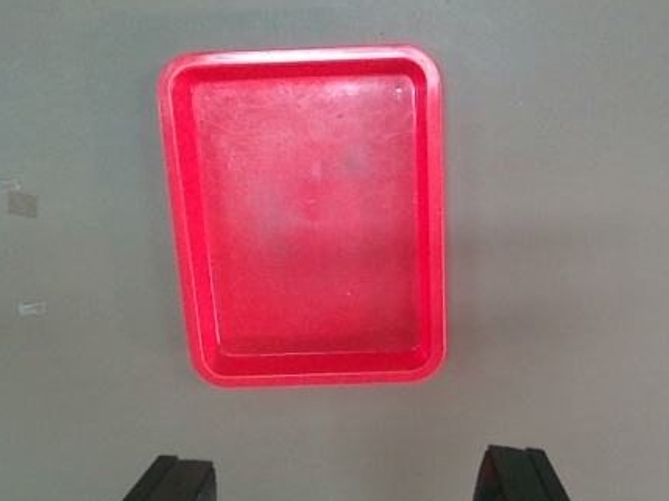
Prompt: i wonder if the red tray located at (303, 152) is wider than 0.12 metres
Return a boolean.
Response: true

